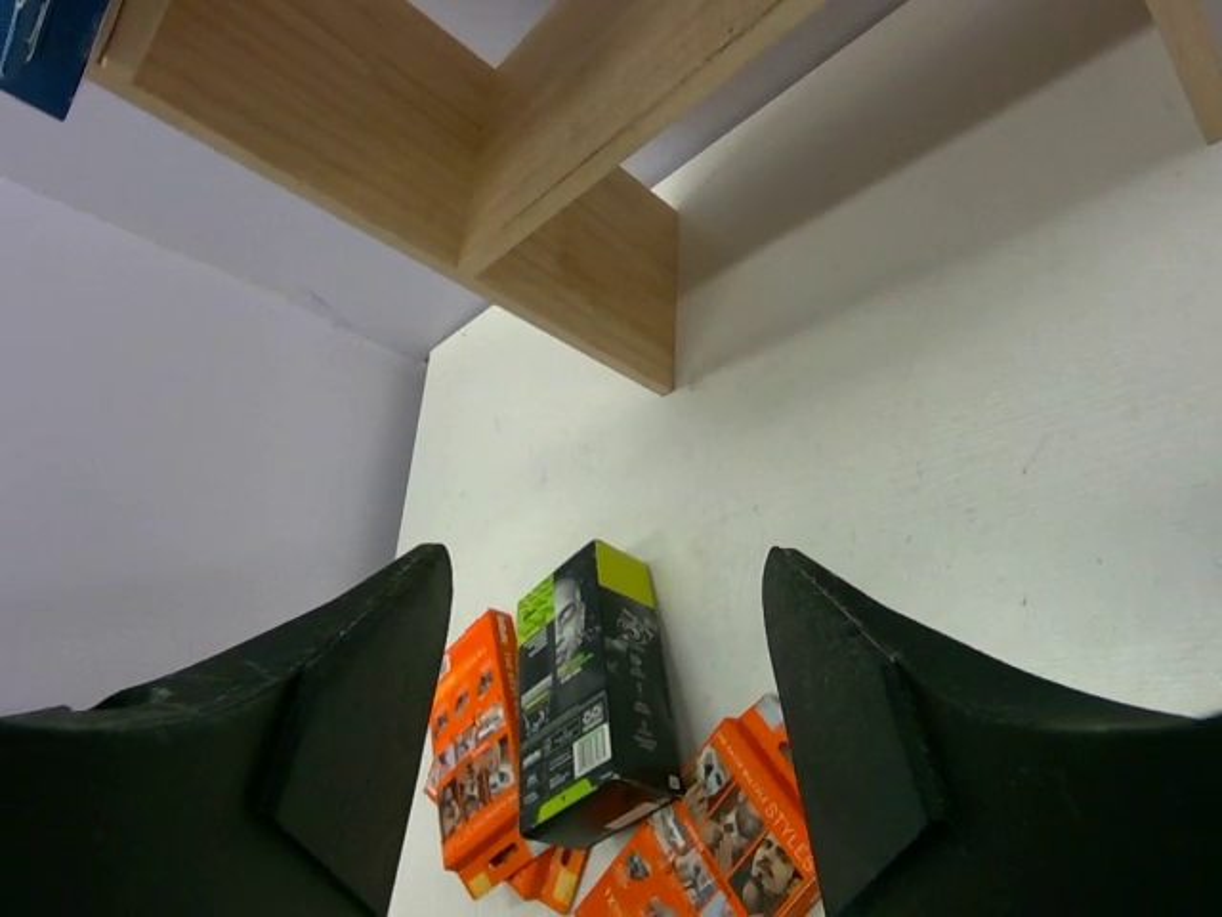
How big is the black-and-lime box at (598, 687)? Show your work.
Actual span ≈ 19.6 cm
Endpoints: (598, 541), (600, 839)
Span in the image = sqrt((600 - 598)^2 + (839 - 541)^2) = 298 px
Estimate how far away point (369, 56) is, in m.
0.500
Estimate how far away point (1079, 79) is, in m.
0.445
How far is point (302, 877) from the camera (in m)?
0.081
